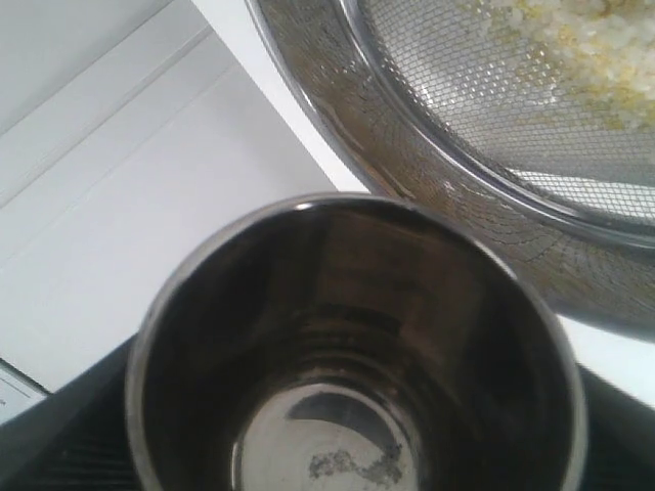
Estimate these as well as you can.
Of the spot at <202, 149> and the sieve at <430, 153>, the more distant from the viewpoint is the spot at <202, 149>.
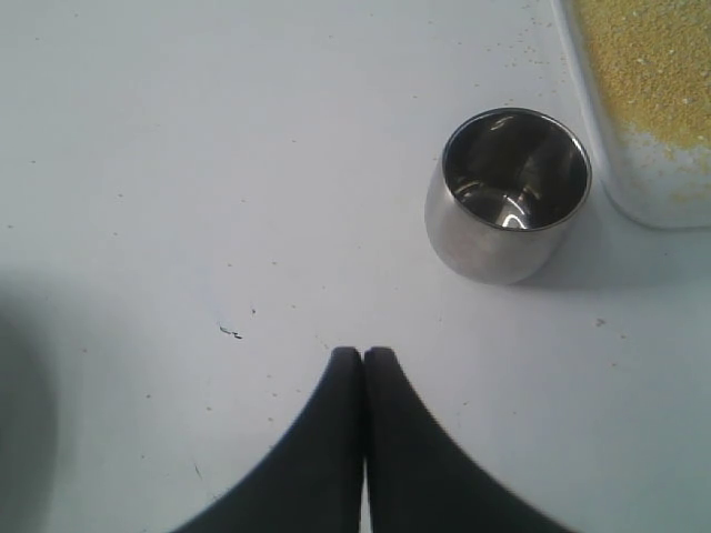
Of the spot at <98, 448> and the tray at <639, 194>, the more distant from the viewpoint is the tray at <639, 194>.
